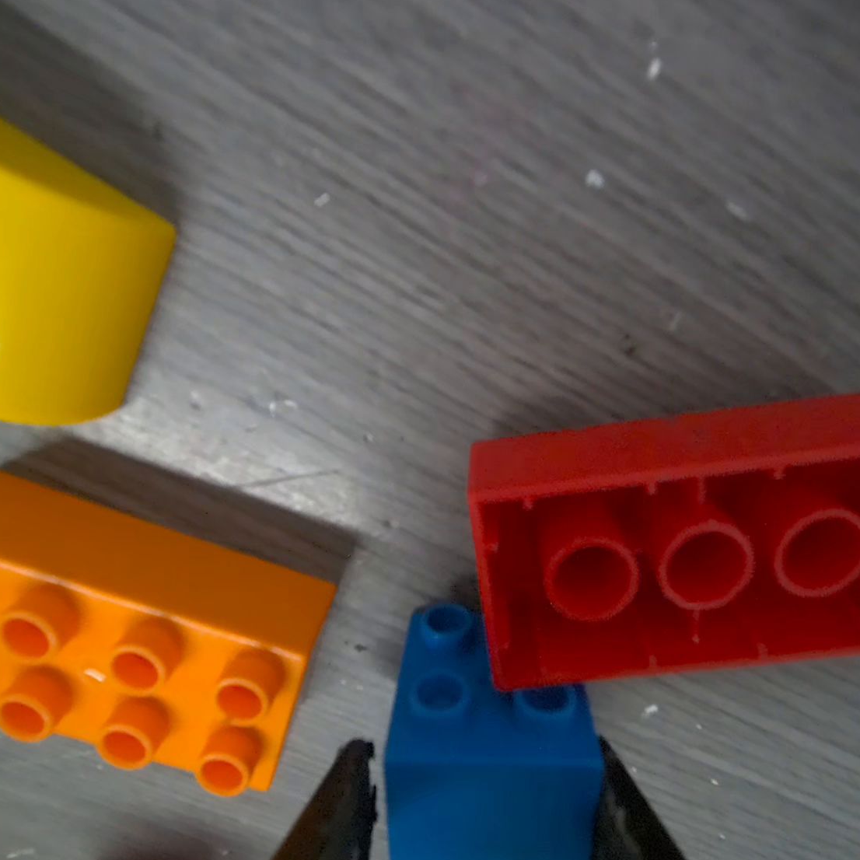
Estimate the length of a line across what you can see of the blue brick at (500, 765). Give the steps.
Physical span ≈ 3.2 cm
Edge pixels: (384, 765), (604, 765)
Apparent span = 604 − 384 = 220 px
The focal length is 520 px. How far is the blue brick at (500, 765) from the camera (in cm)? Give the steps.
Distance = focal length × physical span ÷ apparent span = 520 × 3.2 ÷ 220 = 7.6 cm
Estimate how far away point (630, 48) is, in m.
0.068
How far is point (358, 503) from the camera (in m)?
0.092
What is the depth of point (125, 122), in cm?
7.2
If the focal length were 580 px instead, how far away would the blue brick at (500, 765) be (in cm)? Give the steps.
Distance = focal length × physical span ÷ apparent span = 580 × 3.2 ÷ 220 = 8.4 cm
